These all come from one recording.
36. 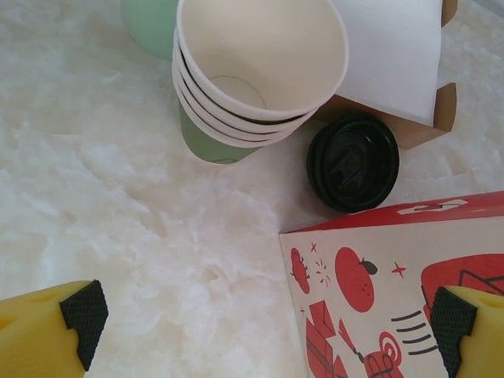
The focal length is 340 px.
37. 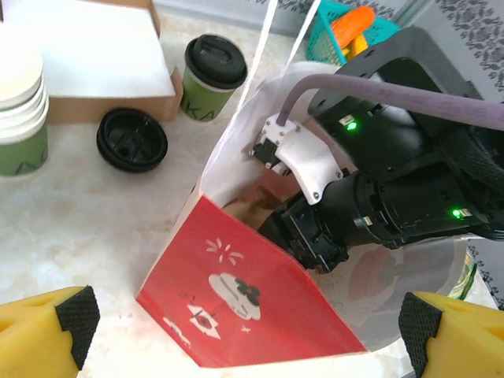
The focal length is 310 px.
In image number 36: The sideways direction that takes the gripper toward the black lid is right.
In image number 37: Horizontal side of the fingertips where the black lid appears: left
